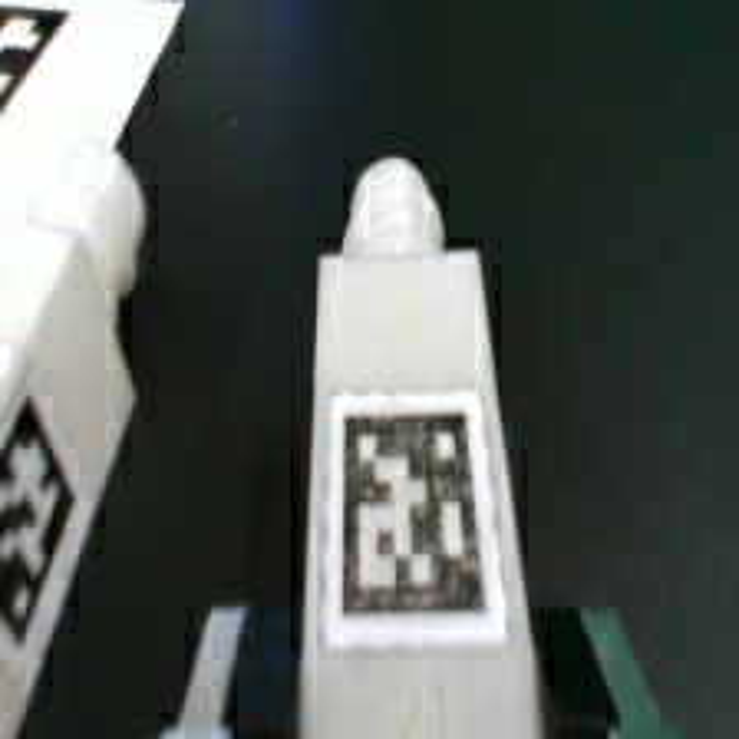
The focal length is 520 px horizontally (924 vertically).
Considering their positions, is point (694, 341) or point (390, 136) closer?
point (694, 341)

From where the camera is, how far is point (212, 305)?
13.9 centimetres

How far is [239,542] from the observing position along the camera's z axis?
110 mm

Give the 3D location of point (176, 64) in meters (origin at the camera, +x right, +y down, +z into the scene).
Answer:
(-0.072, -0.061, 0.189)

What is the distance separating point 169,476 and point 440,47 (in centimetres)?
12.8

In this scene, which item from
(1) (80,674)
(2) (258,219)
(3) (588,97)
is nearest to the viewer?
(1) (80,674)

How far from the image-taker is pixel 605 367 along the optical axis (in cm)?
12.8

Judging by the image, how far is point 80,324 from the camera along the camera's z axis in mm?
105

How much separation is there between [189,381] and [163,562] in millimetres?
29

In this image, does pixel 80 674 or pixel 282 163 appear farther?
pixel 282 163

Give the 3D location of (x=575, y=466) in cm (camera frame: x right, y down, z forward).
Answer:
(4.5, 1.3, 11.7)

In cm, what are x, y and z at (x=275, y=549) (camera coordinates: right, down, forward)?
(-2.1, 2.2, 10.9)

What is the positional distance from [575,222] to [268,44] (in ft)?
0.377

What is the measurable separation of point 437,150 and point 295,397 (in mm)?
70

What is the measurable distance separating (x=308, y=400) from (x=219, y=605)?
0.111ft

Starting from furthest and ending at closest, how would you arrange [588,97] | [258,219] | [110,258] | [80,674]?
[588,97] > [258,219] > [110,258] > [80,674]

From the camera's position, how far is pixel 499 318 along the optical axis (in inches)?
5.34

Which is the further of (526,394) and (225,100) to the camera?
(225,100)

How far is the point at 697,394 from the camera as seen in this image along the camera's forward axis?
12.4 cm

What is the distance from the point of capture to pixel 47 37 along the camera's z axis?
0.195m

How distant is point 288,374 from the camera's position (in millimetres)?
129

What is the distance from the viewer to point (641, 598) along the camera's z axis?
104 millimetres

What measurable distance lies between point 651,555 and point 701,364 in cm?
3.7
